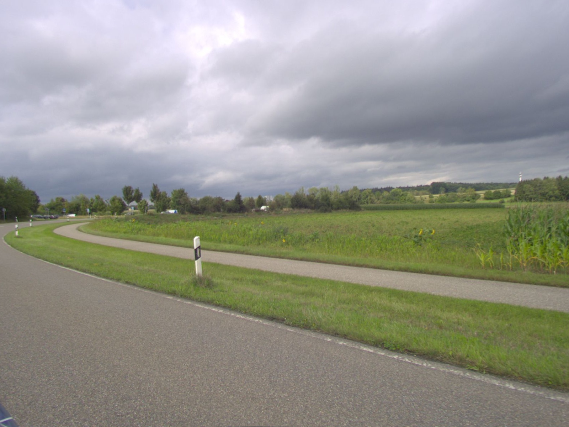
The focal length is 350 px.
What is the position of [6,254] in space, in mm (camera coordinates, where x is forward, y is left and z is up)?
(15981, 13248, -1925)

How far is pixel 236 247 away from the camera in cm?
1645

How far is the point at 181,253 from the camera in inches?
644

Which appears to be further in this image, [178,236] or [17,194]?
[17,194]

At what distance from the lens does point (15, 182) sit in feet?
238

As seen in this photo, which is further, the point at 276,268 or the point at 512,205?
the point at 512,205

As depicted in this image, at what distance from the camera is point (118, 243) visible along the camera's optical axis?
24.1 metres

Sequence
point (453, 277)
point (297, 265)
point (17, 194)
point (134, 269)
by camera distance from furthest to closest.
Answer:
point (17, 194), point (297, 265), point (134, 269), point (453, 277)

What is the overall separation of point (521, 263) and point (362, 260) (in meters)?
4.43

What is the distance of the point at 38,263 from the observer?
41.0 ft

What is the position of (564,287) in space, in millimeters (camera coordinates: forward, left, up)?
(7962, -5876, -1518)

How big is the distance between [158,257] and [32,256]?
18.0ft

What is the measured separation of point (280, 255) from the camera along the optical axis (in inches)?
529

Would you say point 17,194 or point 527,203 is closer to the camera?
point 527,203

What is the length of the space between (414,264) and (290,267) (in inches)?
150

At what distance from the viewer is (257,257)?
13883 millimetres

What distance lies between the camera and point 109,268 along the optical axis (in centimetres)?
1073

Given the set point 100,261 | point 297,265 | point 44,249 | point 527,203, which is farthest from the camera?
point 44,249

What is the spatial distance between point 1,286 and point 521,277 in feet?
40.7

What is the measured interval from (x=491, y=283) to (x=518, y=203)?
6.88 metres

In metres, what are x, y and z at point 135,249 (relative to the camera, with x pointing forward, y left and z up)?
(18.75, 8.12, -1.91)

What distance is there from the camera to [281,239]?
15.8 meters

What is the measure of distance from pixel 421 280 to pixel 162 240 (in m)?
16.5
